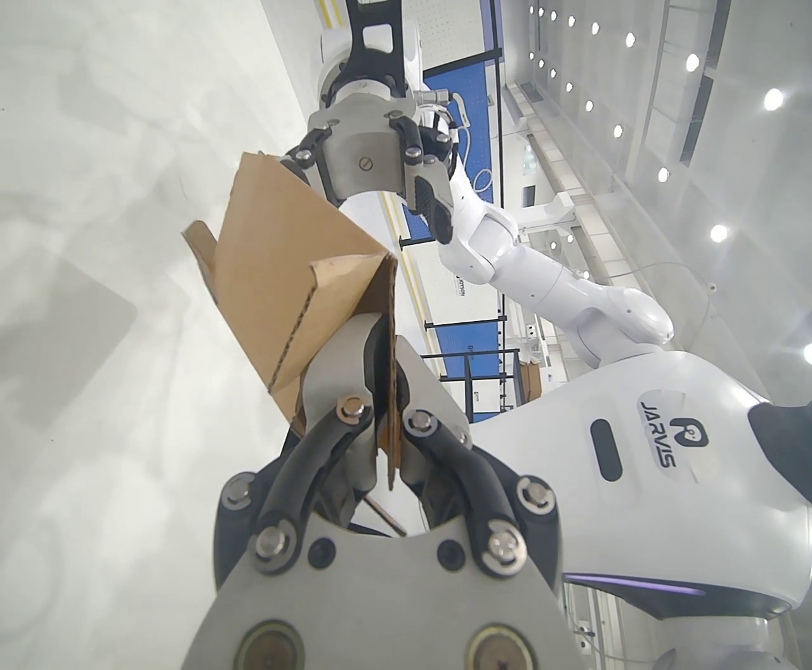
In the real world, the longest dimension of the white sticker at (683, 450) is about 9.8 centimeters.
The white sticker at (683, 450) lies at roughly 27.6 centimeters from the camera.
